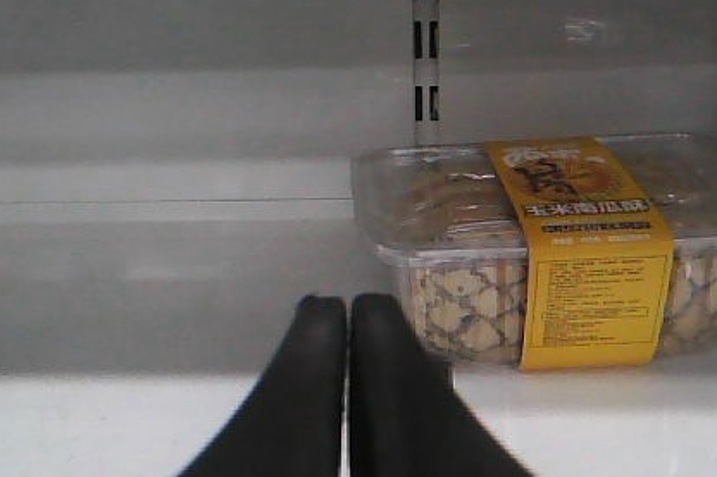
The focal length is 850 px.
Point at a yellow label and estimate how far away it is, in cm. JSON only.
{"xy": [600, 241], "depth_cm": 43.5}
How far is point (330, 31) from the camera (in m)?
0.617
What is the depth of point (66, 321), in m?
0.549
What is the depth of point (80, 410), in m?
0.462
